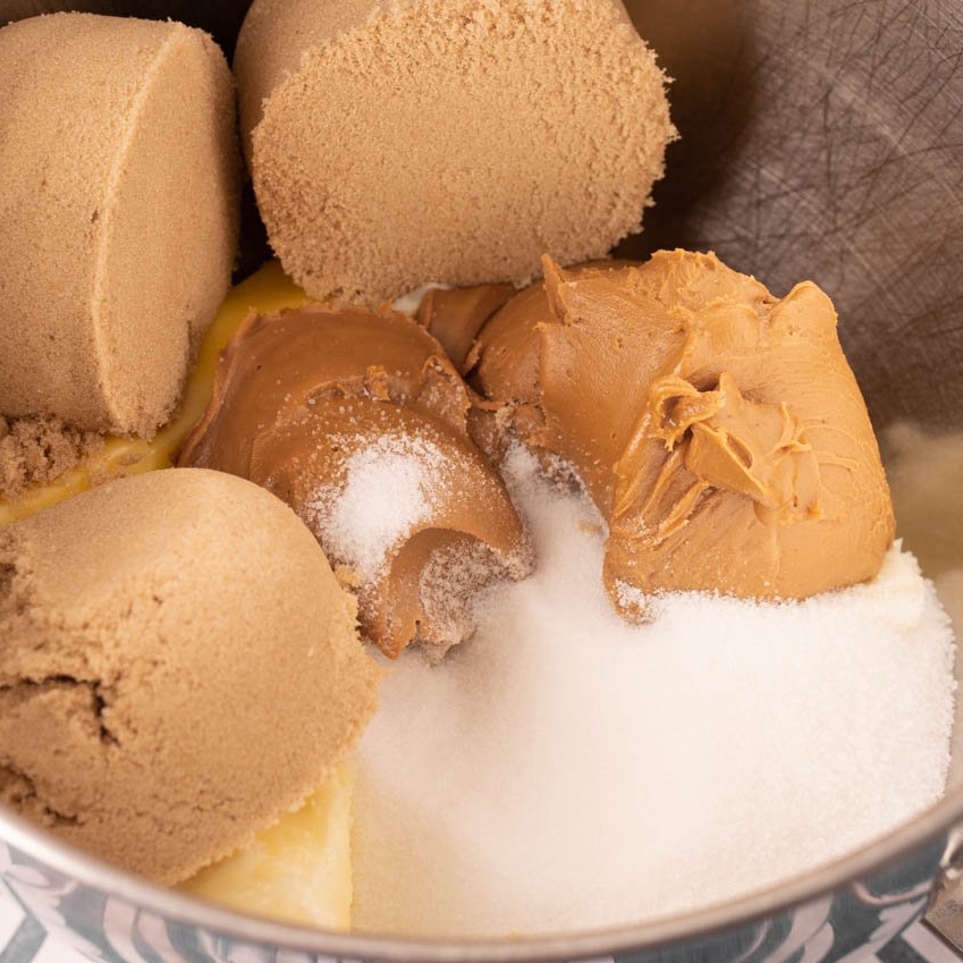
Query: how far the butter at (x=292, y=862) from the brown sugar mound at (x=153, y=670)
Answer in centimeters. No need to be exact. Just the number.
Result: 4
Query: Please, the length of the swirled cookie butter at (x=689, y=421) in centimeters? No need to be exact. Just the number.
Result: 10
